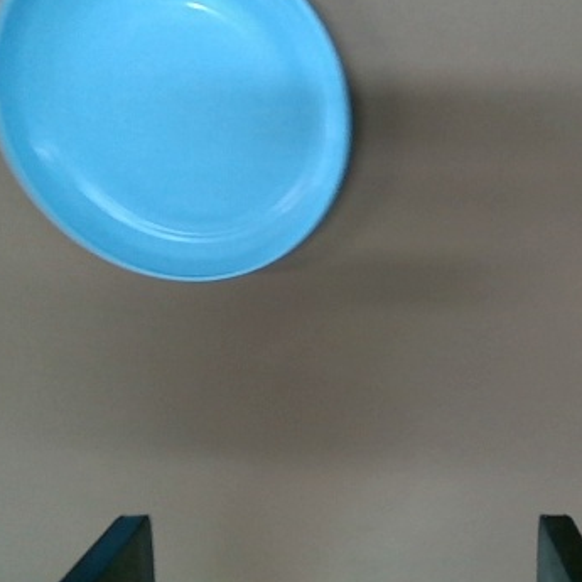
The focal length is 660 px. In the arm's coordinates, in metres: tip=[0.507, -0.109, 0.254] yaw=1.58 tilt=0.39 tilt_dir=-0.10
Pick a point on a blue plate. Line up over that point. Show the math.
Blue plate: pixel (162, 98)
Where the gripper would land: (386, 186)
Error right in the picture ≈ -0.126 m
Error up in the picture ≈ 0.055 m
Picture right, in the arm's axes = (cos(yaw), sin(yaw)) = (cos(1.58), sin(1.58)) = (-0.009, 1.000)
Picture up, in the arm's axes = (-sin(yaw), cos(yaw)) = (-1.000, -0.009)
Move = error right × picture right + error up × picture up = -0.126 × (-0.009, 1.000) + 0.055 × (-1.000, -0.009) = (-0.054, -0.126) m
Goal = tip + move = (0.507, -0.109) + (-0.054, -0.126) = (0.453, -0.235) m
Length of the move = √((-0.054)² + (-0.126)²) = 0.137 m
Already lined up (within 0.02 m)? 0.137 ≥ 0.02, so no
